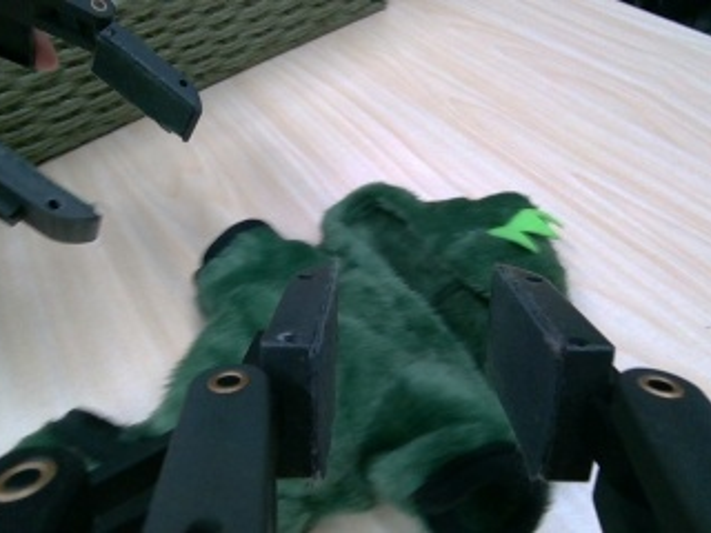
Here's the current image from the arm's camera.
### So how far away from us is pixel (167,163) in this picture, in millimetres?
315 millimetres

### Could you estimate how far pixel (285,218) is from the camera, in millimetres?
274 millimetres

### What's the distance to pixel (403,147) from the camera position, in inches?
11.8 inches

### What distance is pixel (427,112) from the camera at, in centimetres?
31.7 centimetres

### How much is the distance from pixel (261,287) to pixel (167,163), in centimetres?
16.4 centimetres

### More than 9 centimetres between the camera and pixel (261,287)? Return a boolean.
true

